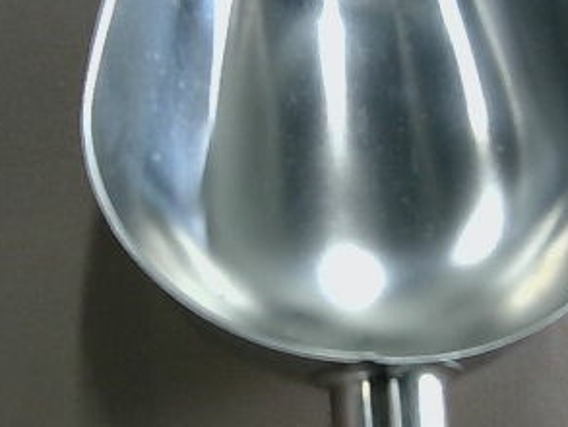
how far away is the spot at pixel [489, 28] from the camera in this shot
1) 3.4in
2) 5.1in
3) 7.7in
3) 7.7in
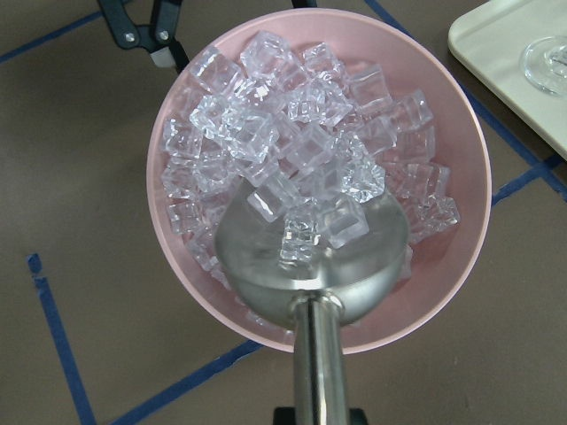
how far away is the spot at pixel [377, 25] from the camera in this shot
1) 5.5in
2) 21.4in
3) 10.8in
3) 10.8in
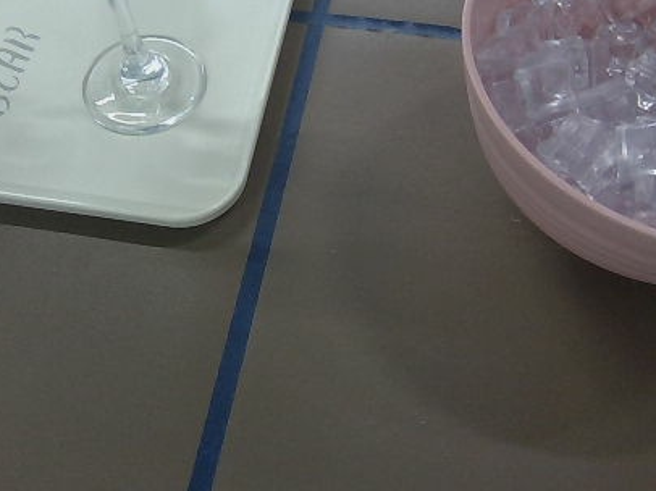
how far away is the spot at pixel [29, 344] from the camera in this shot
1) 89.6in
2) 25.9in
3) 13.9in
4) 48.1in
3) 13.9in
